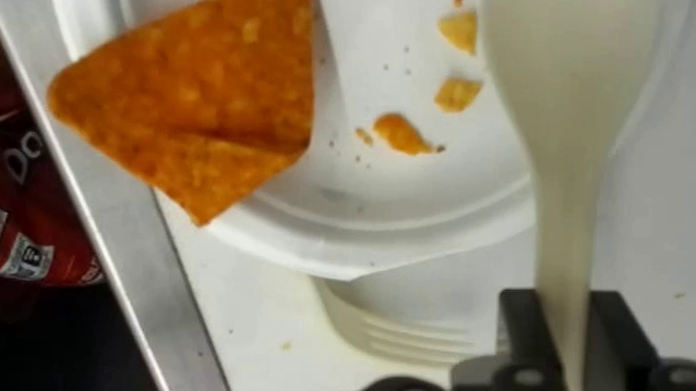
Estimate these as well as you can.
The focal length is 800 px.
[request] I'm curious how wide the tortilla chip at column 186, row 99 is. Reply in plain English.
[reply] The tortilla chip at column 186, row 99: about 2.0 inches.
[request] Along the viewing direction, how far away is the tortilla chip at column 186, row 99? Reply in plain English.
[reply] Approximately 6.9 inches.
